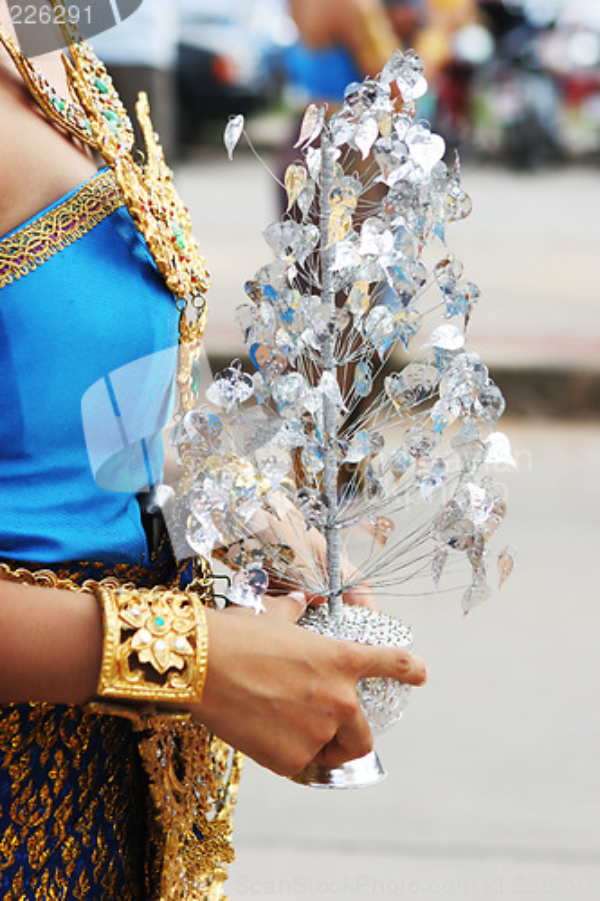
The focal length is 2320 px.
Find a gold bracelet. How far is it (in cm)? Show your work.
Position in the image: (152, 647)
Opposite edges: (137, 590), (168, 709)
Size in the image = √((168 - 137)² + (709 - 590)²) = 123 px
Physical size ≈ 7.5 cm
Distance = focal length · physical size / size in the image = 2320 · 7.5 / 123 = 141.5 cm
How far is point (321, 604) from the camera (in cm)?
155.1
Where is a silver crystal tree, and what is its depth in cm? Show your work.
Position in the image: (354, 388)
Opposite edges: (332, 782), (397, 53)
Size in the image = √((397 - 332)² + (782 - 53)²) = 732 px
Physical size ≈ 47.9 cm
Distance = focal length · physical size / size in the image = 2320 · 47.9 / 732 = 151.8 cm
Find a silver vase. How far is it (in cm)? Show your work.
Position in the image: (370, 691)
Opposite edges: (354, 786), (366, 608)
Size in the image = √((366 - 354)² + (786 - 608)²) = 178 px
Physical size ≈ 11.7 cm
Distance = focal length · physical size / size in the image = 2320 · 11.7 / 178 = 152.5 cm
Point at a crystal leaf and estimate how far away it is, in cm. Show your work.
Position in the image: (292, 240)
Opposite edges: (265, 236), (318, 242)
Size in the image = √((318 - 265)² + (242 - 236)²) = 53 px
Physical size ≈ 3.4 cm
Distance = focal length · physical size / size in the image = 2320 · 3.4 / 53 = 148.8 cm
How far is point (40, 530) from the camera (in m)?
1.480
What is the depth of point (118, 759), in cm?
156.0
